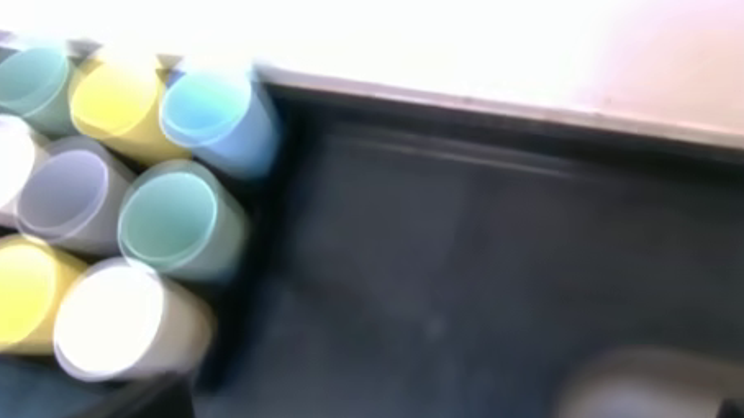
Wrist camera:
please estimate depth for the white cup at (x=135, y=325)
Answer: 36.0 centimetres
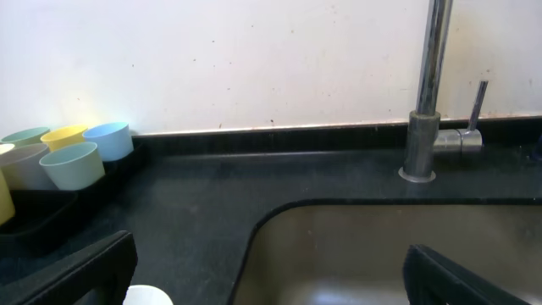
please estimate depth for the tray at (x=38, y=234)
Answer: 33.6 centimetres
